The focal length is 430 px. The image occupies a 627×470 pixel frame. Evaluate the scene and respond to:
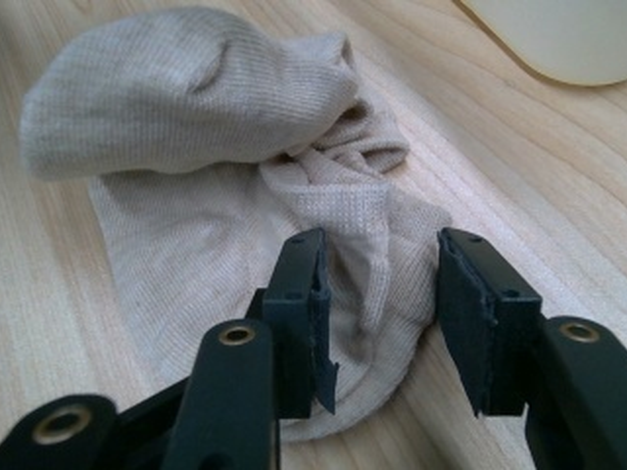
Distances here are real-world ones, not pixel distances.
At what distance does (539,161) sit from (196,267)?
103 millimetres

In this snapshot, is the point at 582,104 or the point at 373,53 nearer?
the point at 582,104

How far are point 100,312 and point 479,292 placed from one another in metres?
0.102

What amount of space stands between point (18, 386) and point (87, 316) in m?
0.023

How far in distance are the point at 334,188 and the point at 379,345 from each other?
0.035 metres

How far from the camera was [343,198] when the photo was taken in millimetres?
88

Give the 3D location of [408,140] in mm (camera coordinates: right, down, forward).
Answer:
(30, -30, 133)

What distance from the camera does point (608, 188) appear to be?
0.117 meters

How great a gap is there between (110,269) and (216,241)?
0.119 feet

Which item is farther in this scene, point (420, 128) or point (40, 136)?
point (420, 128)

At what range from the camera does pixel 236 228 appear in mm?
109

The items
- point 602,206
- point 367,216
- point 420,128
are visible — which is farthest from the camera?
point 420,128

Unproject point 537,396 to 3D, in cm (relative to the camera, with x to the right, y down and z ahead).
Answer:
(3.3, 2.4, 6.0)

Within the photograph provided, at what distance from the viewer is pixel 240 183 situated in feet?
0.368

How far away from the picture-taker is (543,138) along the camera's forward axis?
0.128 m

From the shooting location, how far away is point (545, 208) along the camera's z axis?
11.7 cm

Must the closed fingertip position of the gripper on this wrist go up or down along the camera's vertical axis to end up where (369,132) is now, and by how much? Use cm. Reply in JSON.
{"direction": "up", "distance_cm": 3.4}

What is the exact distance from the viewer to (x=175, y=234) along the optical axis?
0.110 m

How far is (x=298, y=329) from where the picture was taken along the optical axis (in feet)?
0.213

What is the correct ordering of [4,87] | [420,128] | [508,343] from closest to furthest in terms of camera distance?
[508,343] < [420,128] < [4,87]

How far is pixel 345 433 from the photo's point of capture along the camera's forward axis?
9.6 cm

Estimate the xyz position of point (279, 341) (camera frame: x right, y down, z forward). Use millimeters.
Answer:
(-5, 16, 66)

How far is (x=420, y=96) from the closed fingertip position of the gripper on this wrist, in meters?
0.064

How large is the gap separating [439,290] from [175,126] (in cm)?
6.3

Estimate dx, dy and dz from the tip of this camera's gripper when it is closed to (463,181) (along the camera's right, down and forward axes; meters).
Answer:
(0.027, -0.023, 0.013)

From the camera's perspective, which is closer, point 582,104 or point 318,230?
point 318,230

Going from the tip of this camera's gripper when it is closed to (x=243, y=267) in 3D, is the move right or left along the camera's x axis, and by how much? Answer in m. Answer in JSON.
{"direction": "left", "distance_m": 0.034}
